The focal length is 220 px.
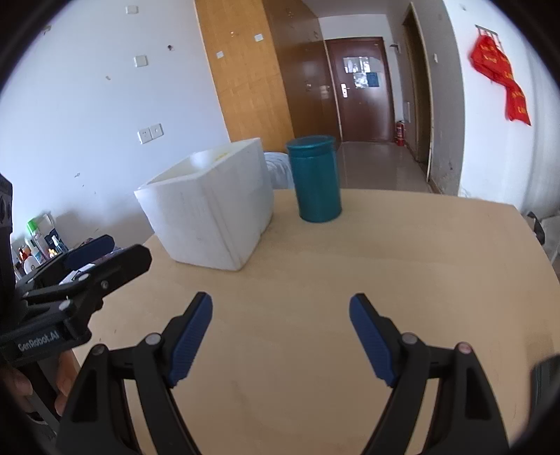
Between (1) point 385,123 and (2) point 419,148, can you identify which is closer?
(2) point 419,148

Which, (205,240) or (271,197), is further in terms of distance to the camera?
(271,197)

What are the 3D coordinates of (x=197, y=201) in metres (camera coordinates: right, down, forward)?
(-0.105, -0.046, 0.256)

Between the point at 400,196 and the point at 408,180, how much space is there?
2.049 m

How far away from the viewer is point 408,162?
2414 mm

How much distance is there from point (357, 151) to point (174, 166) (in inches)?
128.66

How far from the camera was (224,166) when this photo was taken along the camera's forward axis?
27.0 centimetres

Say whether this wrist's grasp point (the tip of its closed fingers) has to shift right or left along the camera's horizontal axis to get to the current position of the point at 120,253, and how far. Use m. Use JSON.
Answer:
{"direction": "left", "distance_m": 0.094}

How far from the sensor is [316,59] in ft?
6.764

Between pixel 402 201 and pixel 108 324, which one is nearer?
pixel 108 324

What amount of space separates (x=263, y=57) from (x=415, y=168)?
7.136 ft

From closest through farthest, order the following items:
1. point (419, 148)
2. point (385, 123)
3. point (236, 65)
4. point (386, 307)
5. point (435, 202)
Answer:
point (386, 307) < point (435, 202) < point (236, 65) < point (419, 148) < point (385, 123)

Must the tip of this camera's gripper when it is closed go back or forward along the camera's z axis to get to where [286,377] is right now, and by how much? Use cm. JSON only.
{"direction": "forward", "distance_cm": 5.5}

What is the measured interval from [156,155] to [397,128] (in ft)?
11.900

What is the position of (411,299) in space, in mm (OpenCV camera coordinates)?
(160, 75, 220)

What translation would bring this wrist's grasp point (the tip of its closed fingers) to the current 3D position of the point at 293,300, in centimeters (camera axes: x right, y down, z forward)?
(1.6, 4.2, 13.4)

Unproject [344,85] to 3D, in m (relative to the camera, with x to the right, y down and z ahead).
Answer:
(1.114, -2.673, 2.937)

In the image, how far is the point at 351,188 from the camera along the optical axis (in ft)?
6.850

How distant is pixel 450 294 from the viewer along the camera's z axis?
8.02 inches

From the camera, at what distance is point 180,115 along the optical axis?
1.184 metres

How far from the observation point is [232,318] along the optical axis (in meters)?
0.259

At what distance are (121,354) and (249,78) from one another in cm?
178.0

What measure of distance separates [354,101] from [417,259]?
3.877m

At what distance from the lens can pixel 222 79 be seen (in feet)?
4.425

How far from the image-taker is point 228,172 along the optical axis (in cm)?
27.9

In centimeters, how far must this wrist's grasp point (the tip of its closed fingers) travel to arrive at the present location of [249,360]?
13.0

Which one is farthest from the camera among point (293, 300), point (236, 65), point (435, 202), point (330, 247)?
point (236, 65)
